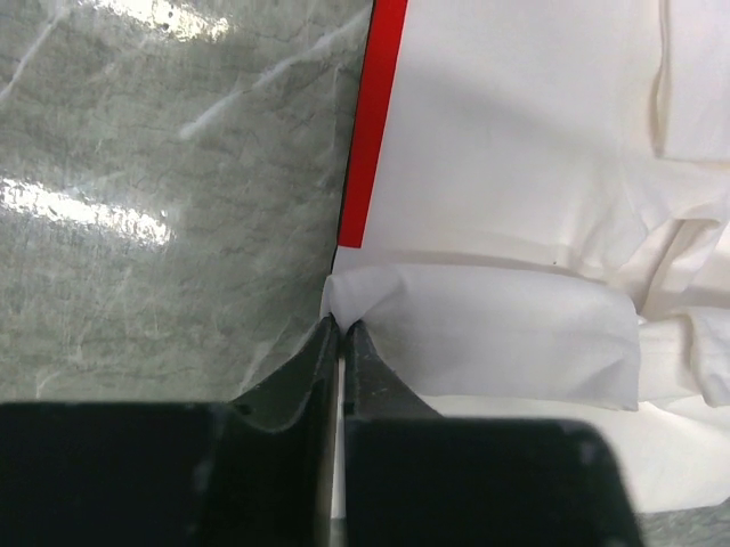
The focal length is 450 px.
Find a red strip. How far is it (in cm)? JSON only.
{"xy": [373, 96], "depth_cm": 14.8}
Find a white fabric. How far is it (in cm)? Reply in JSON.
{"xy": [692, 94], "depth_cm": 16.7}
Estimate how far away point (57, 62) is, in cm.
13.0
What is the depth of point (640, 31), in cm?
15.9
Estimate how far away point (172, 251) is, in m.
0.160
